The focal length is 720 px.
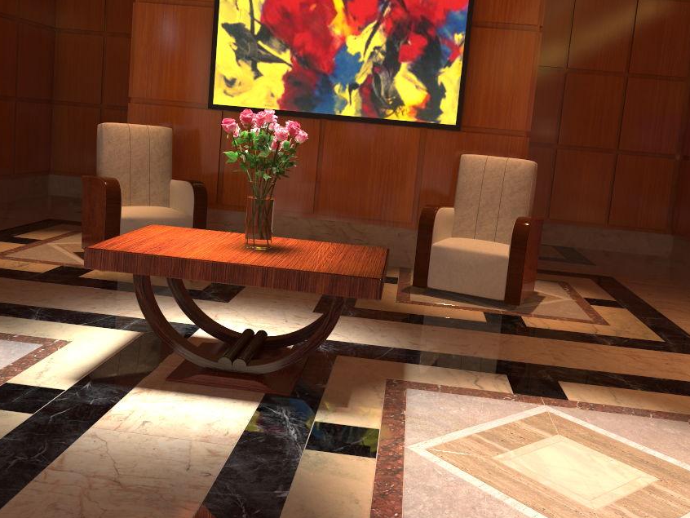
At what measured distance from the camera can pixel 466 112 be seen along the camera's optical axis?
18.2 feet

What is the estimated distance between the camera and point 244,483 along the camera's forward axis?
2216 mm

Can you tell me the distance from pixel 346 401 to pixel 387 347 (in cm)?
81

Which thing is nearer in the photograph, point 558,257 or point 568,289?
point 568,289

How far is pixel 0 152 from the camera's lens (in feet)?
23.6

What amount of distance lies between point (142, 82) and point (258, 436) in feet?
13.3

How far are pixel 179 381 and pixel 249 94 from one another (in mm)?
3214

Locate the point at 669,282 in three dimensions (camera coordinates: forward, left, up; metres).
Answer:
(6.24, -2.79, -0.20)

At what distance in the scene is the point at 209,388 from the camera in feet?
9.62

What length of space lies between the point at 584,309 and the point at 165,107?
3556mm

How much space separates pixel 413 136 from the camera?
563 centimetres

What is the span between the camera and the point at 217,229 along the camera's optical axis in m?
5.95

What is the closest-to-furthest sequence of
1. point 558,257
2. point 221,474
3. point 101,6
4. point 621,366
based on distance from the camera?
point 221,474
point 621,366
point 558,257
point 101,6

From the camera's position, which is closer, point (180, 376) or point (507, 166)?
point (180, 376)

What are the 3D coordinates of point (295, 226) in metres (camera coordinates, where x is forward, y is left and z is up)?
(5.88, 0.40, 0.27)

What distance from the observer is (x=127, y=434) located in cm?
247

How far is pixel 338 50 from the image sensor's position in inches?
217

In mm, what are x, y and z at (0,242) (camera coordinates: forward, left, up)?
(5409, 2584, 123)

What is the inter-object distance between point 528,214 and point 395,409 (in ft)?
8.44

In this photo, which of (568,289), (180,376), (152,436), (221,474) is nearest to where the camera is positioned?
(221,474)

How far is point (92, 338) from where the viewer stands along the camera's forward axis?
341 cm

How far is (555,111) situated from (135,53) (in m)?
4.33

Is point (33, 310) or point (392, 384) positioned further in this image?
point (33, 310)
